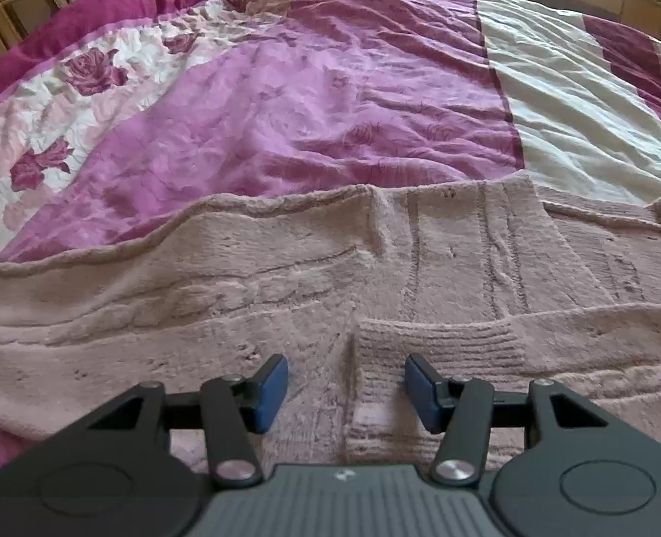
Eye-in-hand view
(1) What's the distance from my viewpoint to the pink knitted sweater near column 440, row 274?
a. 10.1 cm
b. 14.7 cm
c. 30.8 cm
d. 21.3 cm
Solution: d
(2) Okay, the bedspread near column 289, row 102 versus the spot at pixel column 351, row 401: which one's closer to the camera?
a. the bedspread near column 289, row 102
b. the spot at pixel column 351, row 401
Solution: b
(3) Let me check the distance from the pink knitted sweater near column 440, row 274 to the bedspread near column 289, row 102.
a. 25.4 cm
b. 54.7 cm
Solution: a
(4) What's the as-the-crow-flies distance from the spot at pixel column 351, row 401 to the spot at pixel column 416, row 116?
a. 15.4 cm
b. 29.6 cm
Solution: b
(5) Taking depth into account, what's the distance between the spot at pixel column 74, row 416 and the spot at pixel column 103, row 213?
a. 36.8 cm
b. 17.6 cm
Solution: b
